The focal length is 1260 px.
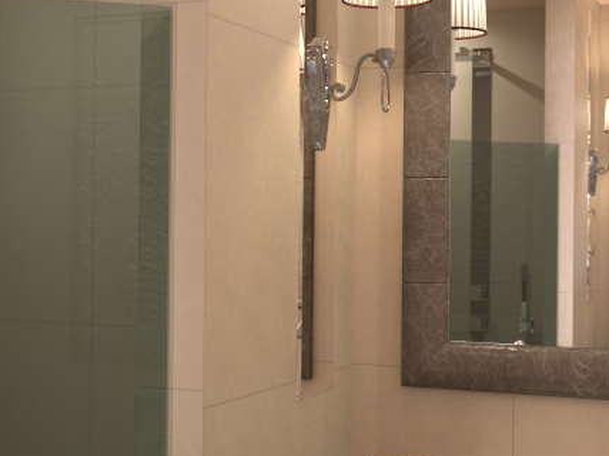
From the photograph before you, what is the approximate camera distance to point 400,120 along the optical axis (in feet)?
8.97

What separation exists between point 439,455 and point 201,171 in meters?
0.98

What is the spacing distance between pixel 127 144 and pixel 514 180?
8.85 feet

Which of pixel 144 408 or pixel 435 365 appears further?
pixel 144 408

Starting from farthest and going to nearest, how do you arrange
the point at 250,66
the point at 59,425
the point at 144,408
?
the point at 59,425 > the point at 144,408 > the point at 250,66

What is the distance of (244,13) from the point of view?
2.19 m

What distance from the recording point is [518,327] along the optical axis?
2.63 m

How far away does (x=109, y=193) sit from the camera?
16.5 ft

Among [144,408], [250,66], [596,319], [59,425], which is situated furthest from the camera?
[59,425]

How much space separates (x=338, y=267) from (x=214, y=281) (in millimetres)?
619

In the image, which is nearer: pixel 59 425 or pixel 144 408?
pixel 144 408

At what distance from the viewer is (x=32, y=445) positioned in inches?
190

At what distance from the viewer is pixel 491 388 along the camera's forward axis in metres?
2.63

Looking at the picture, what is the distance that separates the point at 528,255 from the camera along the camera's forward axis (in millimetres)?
2617

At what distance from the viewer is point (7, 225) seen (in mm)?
5085

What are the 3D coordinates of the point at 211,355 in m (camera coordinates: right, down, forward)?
(-0.15, 0.21, 2.07)

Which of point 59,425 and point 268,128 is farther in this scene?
point 59,425

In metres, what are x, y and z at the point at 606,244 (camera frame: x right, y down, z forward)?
(0.59, 0.03, 2.57)

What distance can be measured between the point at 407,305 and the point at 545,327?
28 cm

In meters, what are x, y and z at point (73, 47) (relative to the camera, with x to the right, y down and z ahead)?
(-0.96, -0.75, 5.21)

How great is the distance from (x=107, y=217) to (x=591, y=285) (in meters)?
2.78

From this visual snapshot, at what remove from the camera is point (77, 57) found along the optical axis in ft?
17.0

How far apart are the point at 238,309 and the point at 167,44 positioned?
2634 millimetres
